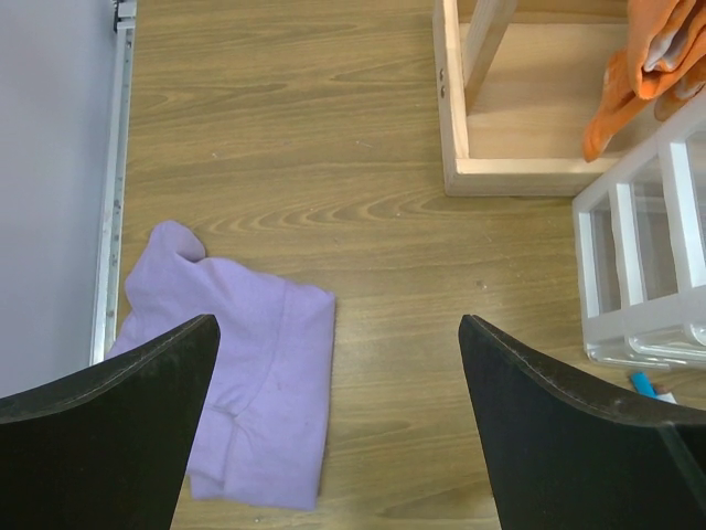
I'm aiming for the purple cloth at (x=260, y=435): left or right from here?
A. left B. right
A

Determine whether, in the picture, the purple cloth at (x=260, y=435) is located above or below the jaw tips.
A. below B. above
A

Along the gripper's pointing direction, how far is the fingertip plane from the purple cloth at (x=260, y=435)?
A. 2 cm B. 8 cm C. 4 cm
C

